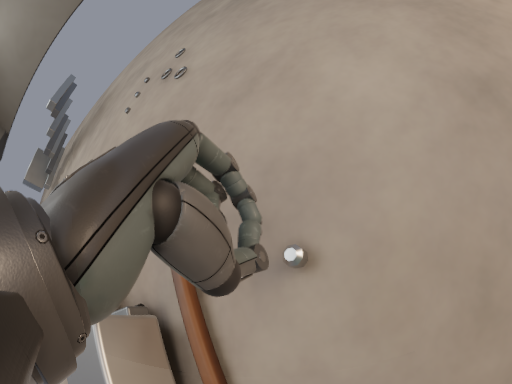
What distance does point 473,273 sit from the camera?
6.44 inches

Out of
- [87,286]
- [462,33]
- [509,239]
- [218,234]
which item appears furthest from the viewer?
[462,33]

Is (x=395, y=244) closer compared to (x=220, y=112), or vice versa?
(x=395, y=244)

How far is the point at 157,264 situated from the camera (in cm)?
41.6

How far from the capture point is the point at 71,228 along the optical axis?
5.0 cm

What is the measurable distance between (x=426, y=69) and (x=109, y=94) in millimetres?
2168

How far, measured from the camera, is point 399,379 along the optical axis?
0.159 meters

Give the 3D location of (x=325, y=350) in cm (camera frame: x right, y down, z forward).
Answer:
(7.9, 18.0, 21.7)

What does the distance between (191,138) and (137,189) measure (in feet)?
0.182

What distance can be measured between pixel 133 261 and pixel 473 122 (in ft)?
1.268

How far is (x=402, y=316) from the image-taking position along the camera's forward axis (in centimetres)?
19.1

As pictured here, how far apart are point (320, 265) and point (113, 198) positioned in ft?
0.823

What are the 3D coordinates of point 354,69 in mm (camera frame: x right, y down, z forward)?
(178, -221, 360)

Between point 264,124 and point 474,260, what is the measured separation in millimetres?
386

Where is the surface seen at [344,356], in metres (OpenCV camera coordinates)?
(0.098, 0.182, 0.203)

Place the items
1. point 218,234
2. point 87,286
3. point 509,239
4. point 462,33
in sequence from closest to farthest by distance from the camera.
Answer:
point 87,286
point 218,234
point 509,239
point 462,33

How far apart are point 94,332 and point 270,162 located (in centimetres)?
36.4

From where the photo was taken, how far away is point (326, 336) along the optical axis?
22.4 centimetres

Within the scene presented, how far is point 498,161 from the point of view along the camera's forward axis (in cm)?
18.1

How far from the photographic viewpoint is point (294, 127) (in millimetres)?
376

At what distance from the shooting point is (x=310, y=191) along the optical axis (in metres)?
0.314

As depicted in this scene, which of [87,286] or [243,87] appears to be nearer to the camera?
[87,286]
